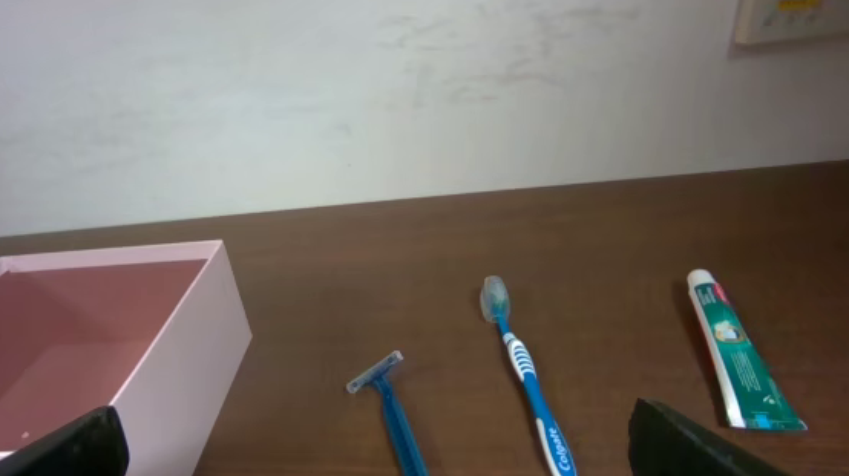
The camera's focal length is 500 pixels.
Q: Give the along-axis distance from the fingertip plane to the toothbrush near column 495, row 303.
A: Approx. 10.3 inches
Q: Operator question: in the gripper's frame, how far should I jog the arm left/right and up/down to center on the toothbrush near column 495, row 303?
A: 4.0 inches right, 5.0 inches down
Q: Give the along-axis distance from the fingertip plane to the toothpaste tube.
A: Approx. 5.7 inches
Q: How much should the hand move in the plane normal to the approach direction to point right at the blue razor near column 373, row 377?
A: 0.2 inches right, 6.0 inches down
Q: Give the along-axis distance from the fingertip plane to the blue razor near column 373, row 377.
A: Approx. 8.1 inches
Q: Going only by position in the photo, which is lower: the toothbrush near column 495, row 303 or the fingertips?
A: The fingertips
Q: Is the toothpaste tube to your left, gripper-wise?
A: No
